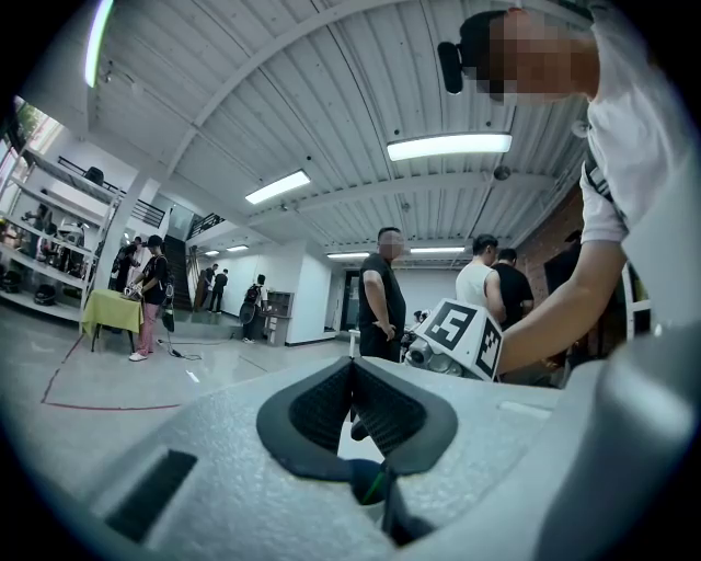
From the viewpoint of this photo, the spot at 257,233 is 3.8 m away.
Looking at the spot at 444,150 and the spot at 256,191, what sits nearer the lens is the spot at 444,150.
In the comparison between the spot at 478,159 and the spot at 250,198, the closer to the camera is the spot at 478,159.
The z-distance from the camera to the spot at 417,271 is 4.8 m.
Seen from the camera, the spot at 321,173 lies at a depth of 2.2 m.
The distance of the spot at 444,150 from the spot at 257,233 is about 4.1 m.
